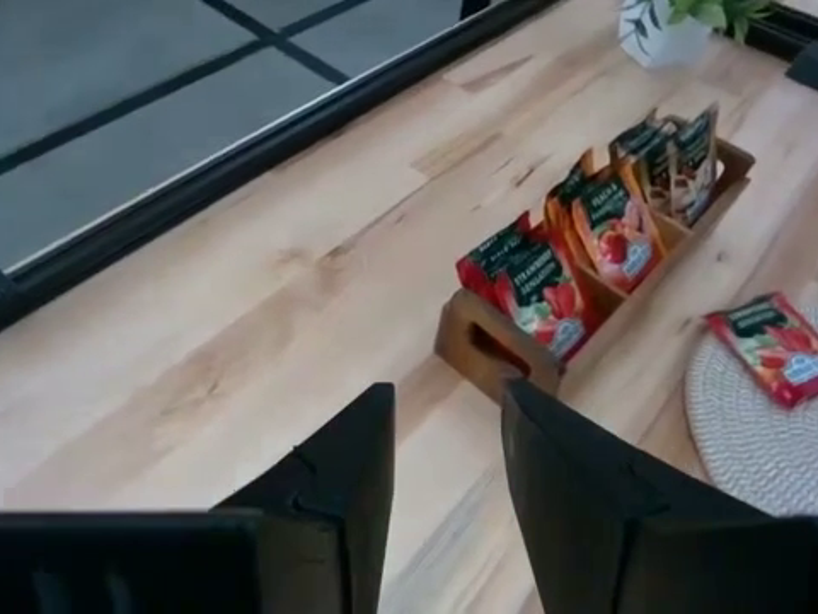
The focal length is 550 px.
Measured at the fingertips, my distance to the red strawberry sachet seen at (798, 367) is 32 cm.
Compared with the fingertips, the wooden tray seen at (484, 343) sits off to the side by 3 cm right.
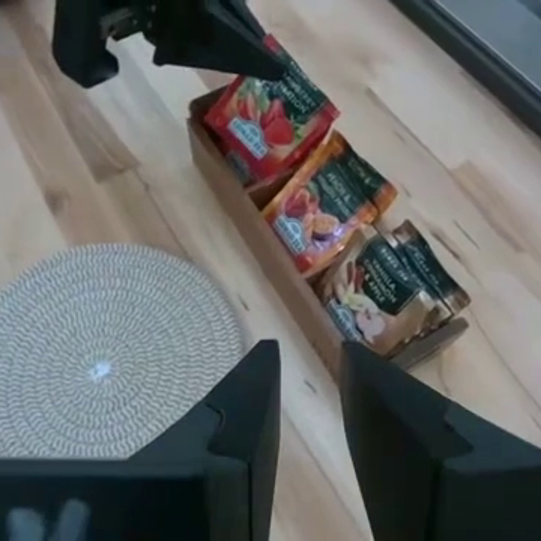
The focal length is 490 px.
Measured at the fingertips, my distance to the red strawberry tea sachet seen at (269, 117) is 26 cm.
